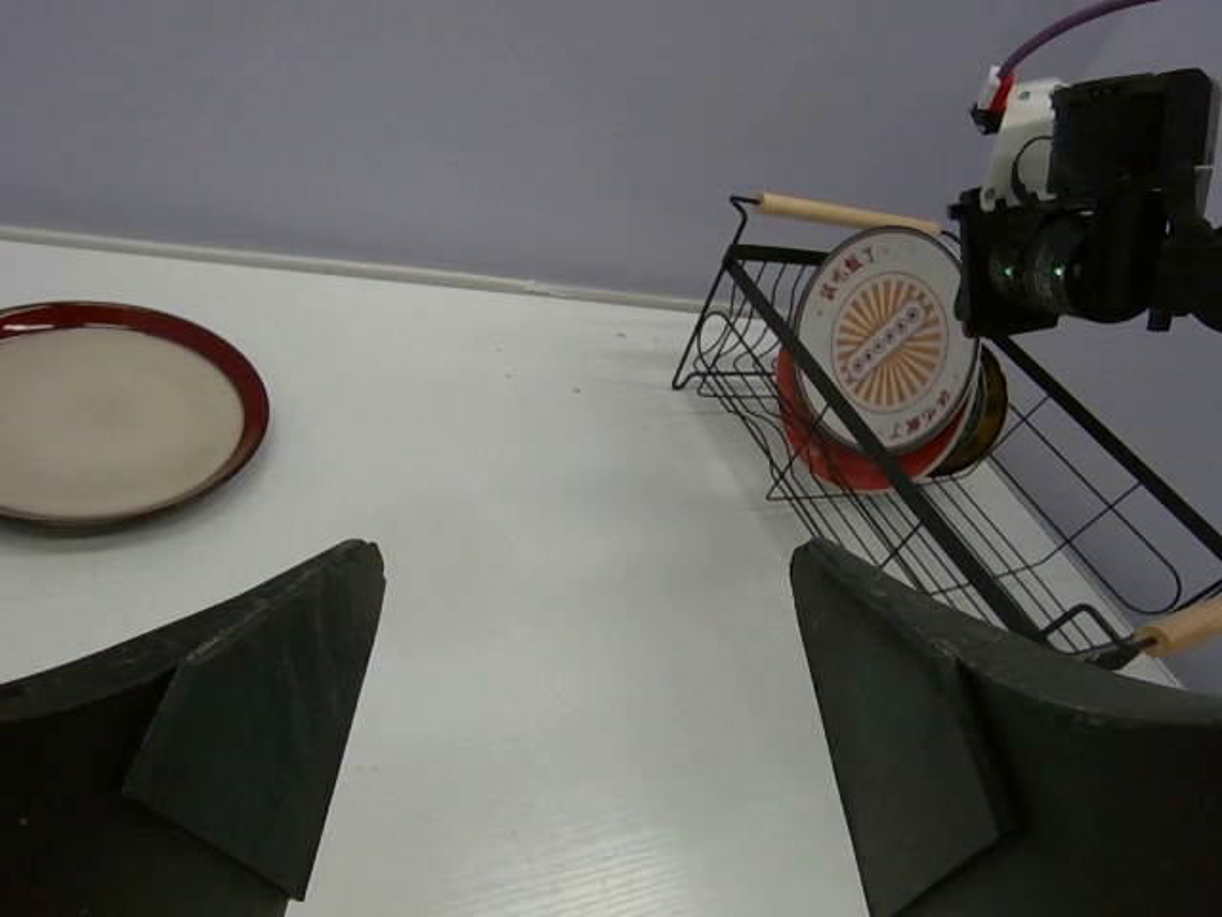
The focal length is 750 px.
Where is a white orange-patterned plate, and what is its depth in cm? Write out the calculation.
Location: (875, 319)
Opposite edges: (838, 247), (961, 405)
Apparent span = √((961 - 838)² + (405 - 247)²) = 200 px
Physical span ≈ 17.5 cm
Distance from the camera = focal length × physical span / apparent span = 750 × 17.5 / 200 = 65.6 cm
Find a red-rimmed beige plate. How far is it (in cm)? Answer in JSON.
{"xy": [134, 411], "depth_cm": 48.7}
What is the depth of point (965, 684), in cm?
8.0
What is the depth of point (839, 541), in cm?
65.8
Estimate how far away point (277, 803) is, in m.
0.10
